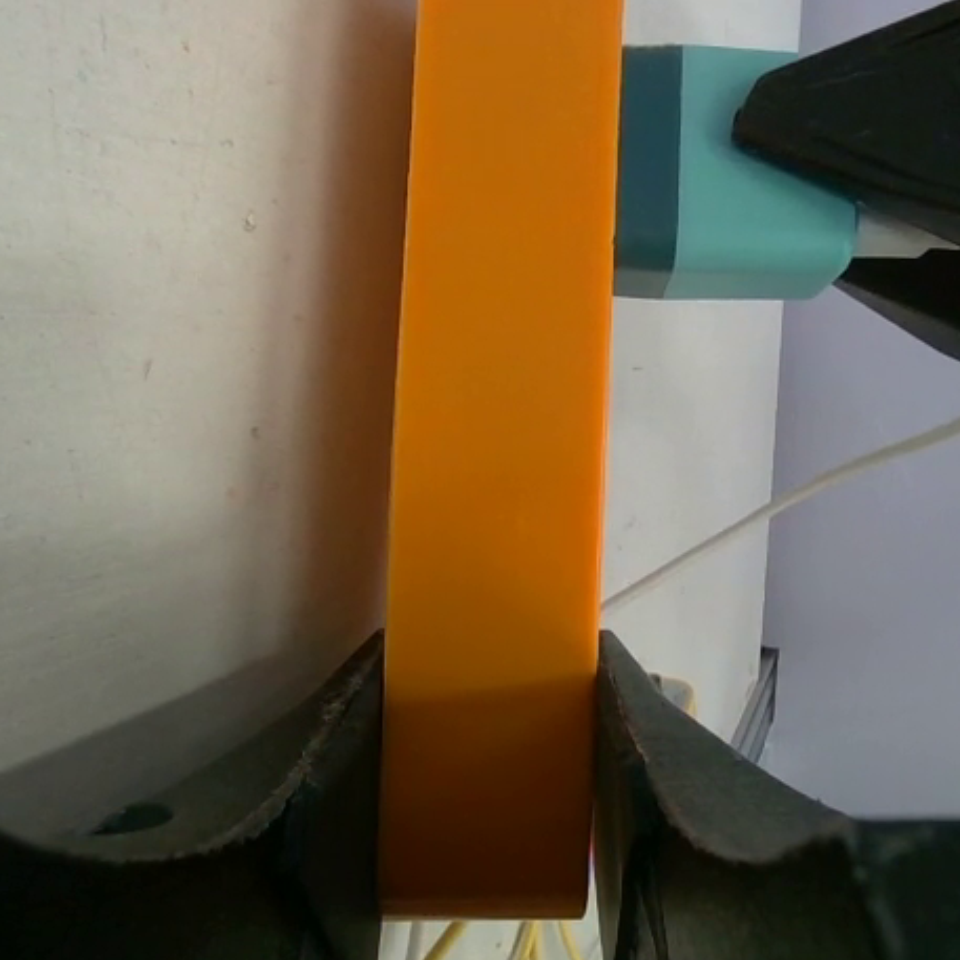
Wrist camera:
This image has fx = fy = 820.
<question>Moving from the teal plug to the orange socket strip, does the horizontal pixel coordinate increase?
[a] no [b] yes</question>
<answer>[a] no</answer>
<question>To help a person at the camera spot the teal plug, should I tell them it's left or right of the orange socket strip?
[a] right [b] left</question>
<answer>[a] right</answer>
